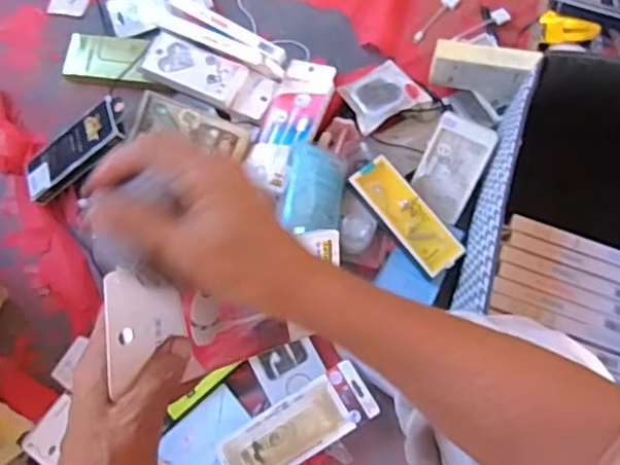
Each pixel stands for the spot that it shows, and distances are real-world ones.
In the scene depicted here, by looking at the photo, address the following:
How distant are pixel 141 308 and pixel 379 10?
0.820 metres

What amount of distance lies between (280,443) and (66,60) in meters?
0.681

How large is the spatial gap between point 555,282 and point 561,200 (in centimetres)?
17.2

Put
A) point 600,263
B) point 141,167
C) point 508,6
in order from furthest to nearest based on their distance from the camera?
point 508,6, point 600,263, point 141,167

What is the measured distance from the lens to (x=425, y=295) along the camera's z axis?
0.836 metres

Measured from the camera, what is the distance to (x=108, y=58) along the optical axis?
38.12 inches

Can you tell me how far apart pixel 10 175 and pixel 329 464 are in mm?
621

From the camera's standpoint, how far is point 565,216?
90.9 centimetres

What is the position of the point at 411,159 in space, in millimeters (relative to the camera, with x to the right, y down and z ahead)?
(145, -104, 879)

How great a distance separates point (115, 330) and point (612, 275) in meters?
0.679

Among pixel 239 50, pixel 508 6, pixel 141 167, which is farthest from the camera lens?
pixel 508 6

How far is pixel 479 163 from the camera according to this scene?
33.32 inches

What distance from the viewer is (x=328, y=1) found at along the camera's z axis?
40.67 inches

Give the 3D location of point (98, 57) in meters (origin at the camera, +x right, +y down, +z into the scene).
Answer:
(-0.333, -0.277, 0.971)

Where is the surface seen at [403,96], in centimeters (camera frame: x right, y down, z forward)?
(13.9, -20.3, 91.9)

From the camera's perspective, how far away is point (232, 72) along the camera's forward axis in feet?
2.975

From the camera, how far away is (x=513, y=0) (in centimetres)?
103.2

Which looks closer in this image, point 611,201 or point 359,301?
point 359,301

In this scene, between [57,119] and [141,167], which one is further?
[57,119]

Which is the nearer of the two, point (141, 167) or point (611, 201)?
point (141, 167)

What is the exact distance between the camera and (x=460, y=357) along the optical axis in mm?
323

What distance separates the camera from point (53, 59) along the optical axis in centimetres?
99.1

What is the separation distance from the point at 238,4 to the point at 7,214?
0.495 m
